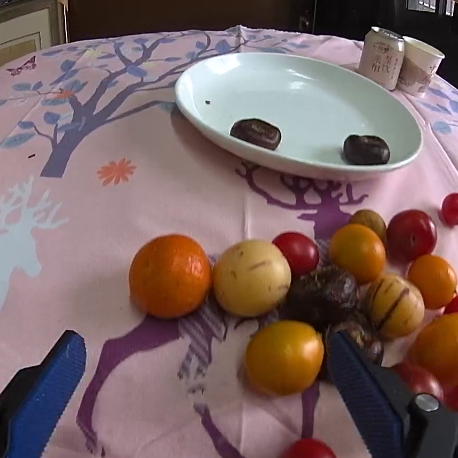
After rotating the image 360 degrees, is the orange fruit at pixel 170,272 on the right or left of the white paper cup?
left
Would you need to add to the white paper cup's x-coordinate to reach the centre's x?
no
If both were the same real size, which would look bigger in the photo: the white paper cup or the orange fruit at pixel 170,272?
the orange fruit
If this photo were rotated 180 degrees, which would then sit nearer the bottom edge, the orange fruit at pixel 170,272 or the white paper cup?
the white paper cup
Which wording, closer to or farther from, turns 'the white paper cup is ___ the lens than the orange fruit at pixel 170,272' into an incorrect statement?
closer to
